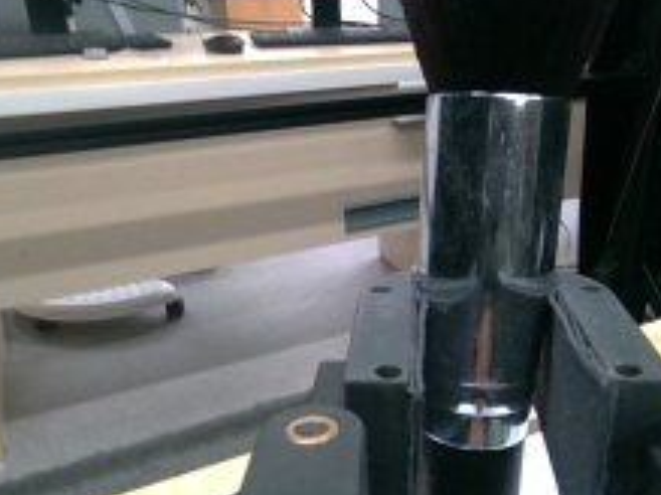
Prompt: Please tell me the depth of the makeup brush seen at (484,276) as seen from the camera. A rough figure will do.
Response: 0.09 metres

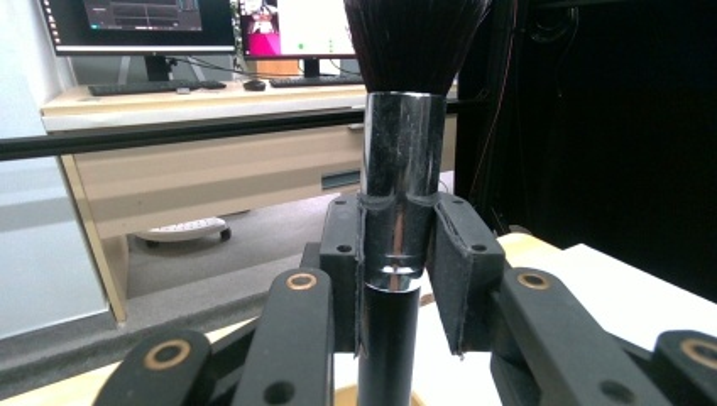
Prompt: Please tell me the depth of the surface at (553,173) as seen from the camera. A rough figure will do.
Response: 1.36 metres

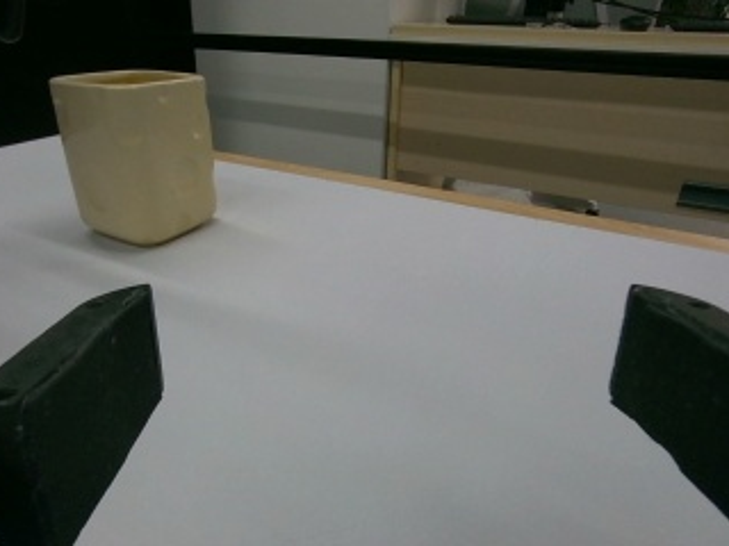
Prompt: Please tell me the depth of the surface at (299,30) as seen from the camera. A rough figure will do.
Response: 1.49 metres

